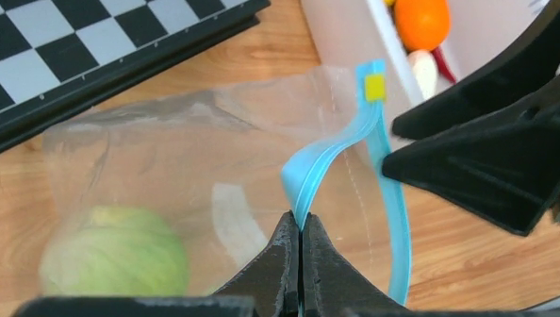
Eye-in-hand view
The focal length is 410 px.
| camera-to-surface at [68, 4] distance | 36.4 centimeters |
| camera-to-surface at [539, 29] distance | 19.6 centimeters |
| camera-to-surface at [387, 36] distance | 35.0 centimeters |
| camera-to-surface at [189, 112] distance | 41.8 centimeters |
